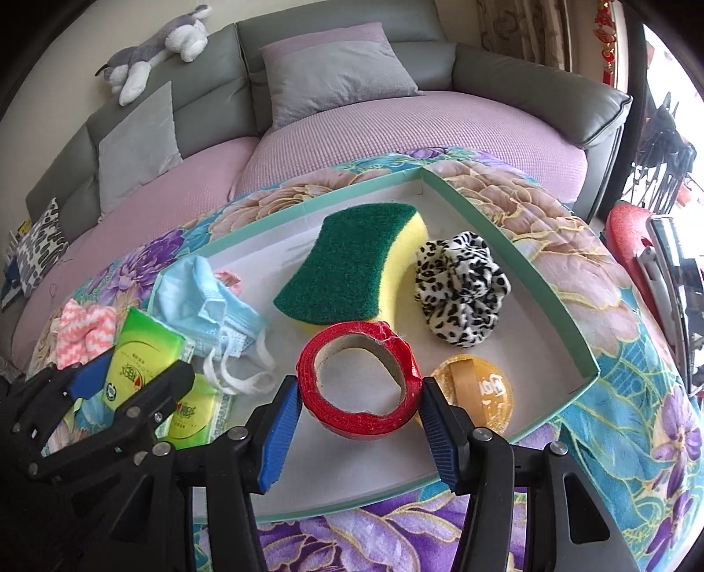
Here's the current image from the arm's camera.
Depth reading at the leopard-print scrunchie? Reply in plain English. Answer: Roughly 5.5 in.
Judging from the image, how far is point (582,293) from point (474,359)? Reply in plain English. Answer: It comes to 4.1 in.
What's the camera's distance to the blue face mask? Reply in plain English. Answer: Maybe 5.5 in.
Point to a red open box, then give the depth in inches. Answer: I don't see a red open box.
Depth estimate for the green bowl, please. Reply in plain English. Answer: I don't see any green bowl in this image.
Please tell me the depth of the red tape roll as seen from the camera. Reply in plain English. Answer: It's roughly 6.1 in from the lens.
